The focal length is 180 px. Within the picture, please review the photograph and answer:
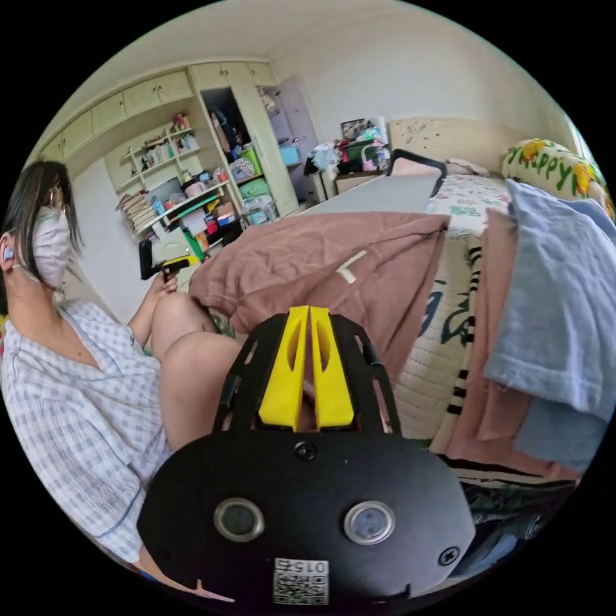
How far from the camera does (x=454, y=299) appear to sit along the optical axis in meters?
0.189

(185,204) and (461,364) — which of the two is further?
(185,204)

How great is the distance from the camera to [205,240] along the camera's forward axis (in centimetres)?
201.3

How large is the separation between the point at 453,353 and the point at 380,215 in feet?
1.118

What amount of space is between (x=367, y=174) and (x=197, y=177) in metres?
2.041

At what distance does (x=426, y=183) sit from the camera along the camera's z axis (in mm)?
714

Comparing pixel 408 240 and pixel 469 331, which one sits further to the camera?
pixel 408 240

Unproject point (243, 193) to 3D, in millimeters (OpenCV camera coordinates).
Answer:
(-852, -1535, 1982)

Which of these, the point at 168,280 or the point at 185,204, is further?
the point at 185,204

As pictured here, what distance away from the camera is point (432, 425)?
118 mm

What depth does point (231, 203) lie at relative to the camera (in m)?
1.901

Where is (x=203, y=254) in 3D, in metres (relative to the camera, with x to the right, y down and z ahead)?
(-1.370, -0.730, 2.041)

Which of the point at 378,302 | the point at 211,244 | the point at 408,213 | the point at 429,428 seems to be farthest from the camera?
the point at 211,244

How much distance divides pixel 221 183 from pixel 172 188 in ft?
2.243

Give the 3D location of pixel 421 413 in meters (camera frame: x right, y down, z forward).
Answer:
(0.103, 0.094, 0.130)

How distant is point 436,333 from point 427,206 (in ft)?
1.633

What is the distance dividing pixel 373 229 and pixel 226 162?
90.70 inches

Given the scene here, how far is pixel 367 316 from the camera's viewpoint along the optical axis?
200 mm

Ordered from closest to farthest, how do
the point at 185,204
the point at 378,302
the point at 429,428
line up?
the point at 429,428 < the point at 378,302 < the point at 185,204

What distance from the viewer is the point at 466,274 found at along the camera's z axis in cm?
21.0

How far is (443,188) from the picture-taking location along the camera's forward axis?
61.0cm

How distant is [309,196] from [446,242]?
3.097m

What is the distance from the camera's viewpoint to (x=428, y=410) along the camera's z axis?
12.8 centimetres
